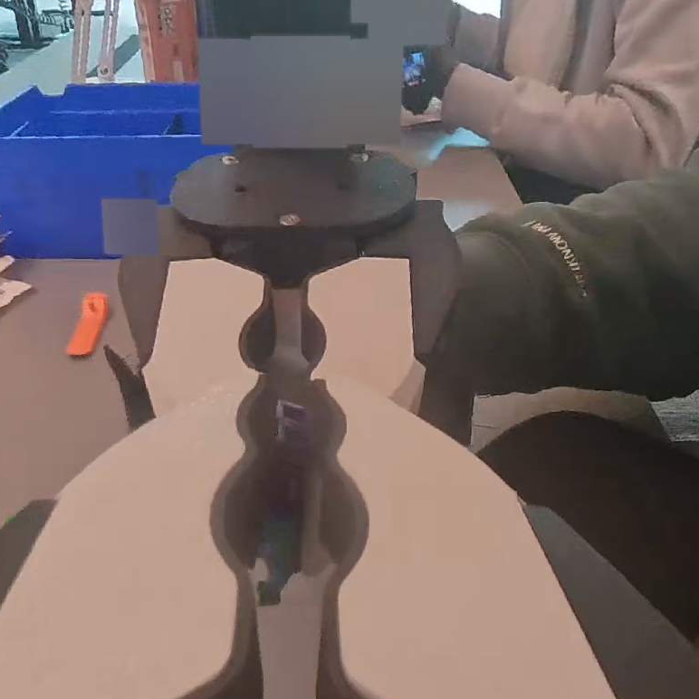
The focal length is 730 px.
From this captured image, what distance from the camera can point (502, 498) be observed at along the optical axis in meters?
0.096

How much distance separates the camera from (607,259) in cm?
34.0

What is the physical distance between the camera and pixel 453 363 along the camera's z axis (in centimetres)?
31.9

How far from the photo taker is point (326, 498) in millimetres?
100

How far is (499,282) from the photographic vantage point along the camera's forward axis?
321mm
